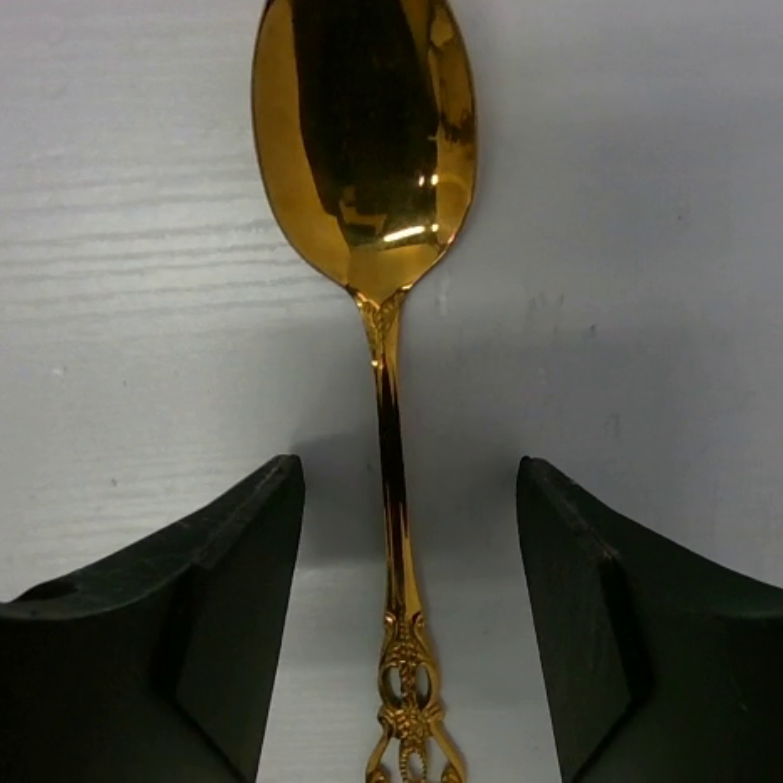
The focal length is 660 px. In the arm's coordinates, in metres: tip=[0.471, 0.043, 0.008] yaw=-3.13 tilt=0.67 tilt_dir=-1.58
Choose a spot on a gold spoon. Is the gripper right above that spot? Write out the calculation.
Gold spoon: at (362, 77)
Going straight down, the gripper lands at: (406, 470)
Error right in the image ≈ -0.007 m
Error up in the image ≈ 0.080 m
Image right, in the arm's axes = (cos(yaw), sin(yaw)) = (cos(-3.13), sin(-3.13)) = (-1.000, -0.012)
Image up, in the arm's axes = (-sin(yaw), cos(yaw)) = (0.012, -1.000)
Move = error right × image right + error up × image up = -0.007 × (-1.000, -0.012) + 0.080 × (0.012, -1.000) = (0.008, -0.080) m
New position = tip + move = (0.471, 0.043) + (0.008, -0.080) = (0.479, -0.037) m
Distance to move = √(0.008² + (-0.080)²) = 0.080 m
Lined up (within 0.02 m)? 0.080 ≥ 0.02, so no
